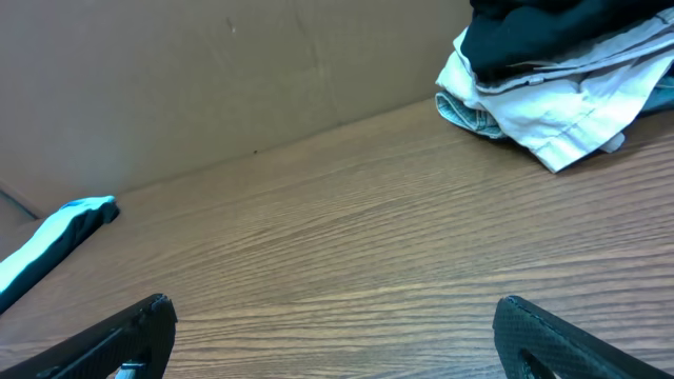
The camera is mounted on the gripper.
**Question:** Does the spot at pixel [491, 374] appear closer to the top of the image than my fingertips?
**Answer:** No.

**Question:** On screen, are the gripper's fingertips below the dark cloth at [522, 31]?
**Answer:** Yes.

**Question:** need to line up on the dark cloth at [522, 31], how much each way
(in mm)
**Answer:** Right by 171 mm and up by 73 mm.

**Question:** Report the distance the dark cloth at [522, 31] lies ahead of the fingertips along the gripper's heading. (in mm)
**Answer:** 270 mm.

